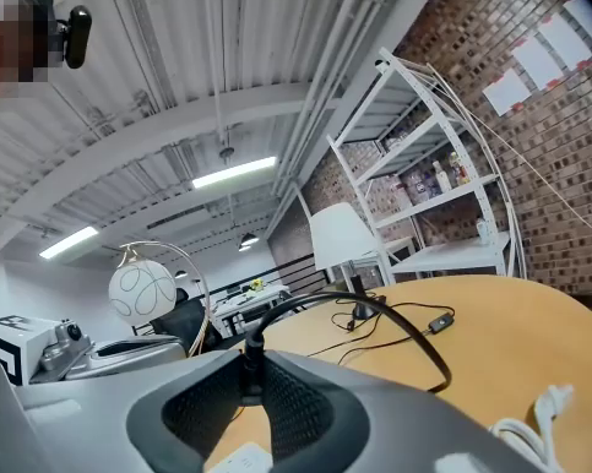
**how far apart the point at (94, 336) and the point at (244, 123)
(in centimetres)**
508.7 cm

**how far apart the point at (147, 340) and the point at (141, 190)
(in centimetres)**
316.9 cm

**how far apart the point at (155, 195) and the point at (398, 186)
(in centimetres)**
331.2 cm

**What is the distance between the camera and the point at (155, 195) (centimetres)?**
249.8 cm

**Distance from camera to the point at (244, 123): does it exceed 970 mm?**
yes

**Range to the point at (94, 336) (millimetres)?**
2112 mm

